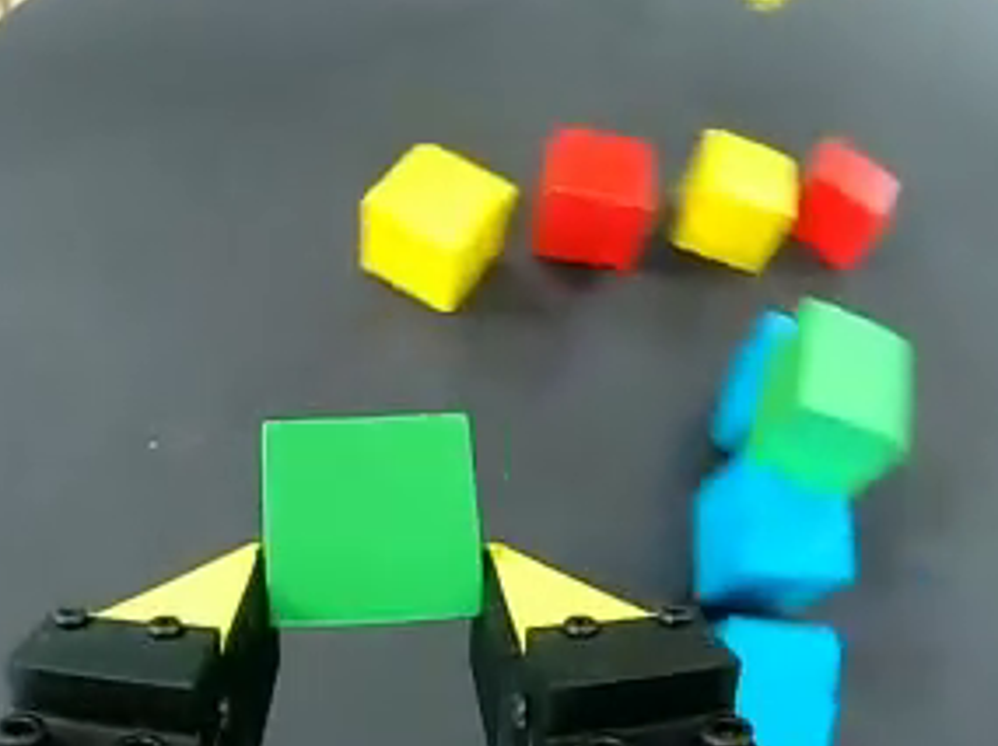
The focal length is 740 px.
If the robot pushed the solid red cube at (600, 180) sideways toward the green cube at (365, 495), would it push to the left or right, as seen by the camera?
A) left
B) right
A) left
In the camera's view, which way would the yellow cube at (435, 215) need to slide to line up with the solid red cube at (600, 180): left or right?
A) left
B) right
B) right
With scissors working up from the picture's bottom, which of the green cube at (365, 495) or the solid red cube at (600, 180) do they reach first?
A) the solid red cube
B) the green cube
B) the green cube
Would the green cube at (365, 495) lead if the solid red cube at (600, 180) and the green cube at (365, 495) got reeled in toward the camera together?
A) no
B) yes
B) yes
